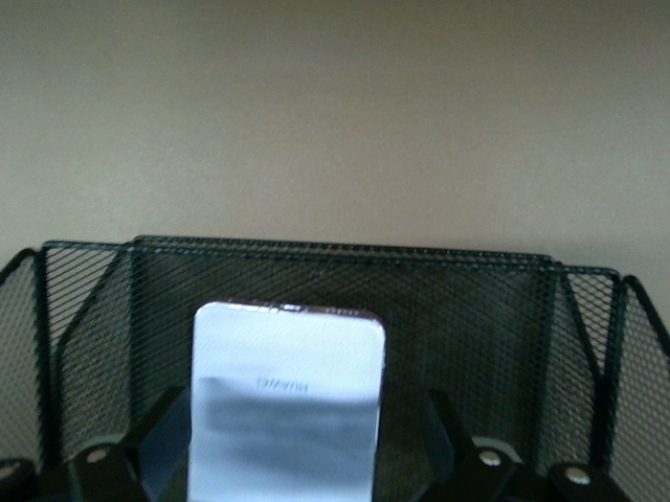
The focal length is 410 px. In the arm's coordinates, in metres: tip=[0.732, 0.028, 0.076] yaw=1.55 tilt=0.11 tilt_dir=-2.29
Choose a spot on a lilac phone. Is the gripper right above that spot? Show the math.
Lilac phone: at (288, 409)
Where the gripper would land: (310, 399)
Gap right in the image ≈ -0.007 m
Gap up in the image ≈ 0.000 m
Image right, in the arm's axes = (cos(yaw), sin(yaw)) = (cos(1.55), sin(1.55)) = (0.021, 1.000)
Image up, in the arm's axes = (-sin(yaw), cos(yaw)) = (-1.000, 0.021)
Move = gap right · image right + gap up · image up = -0.007 · (0.021, 1.000) + 0.000 · (-1.000, 0.021) = (0.000, -0.007) m
New position = tip + move = (0.732, 0.028) + (0.000, -0.007) = (0.732, 0.021) m
Distance to move = √(0.000² + (-0.007)²) = 0.007 m
Lined up (within 0.02 m)? 0.007 < 0.02, so yes
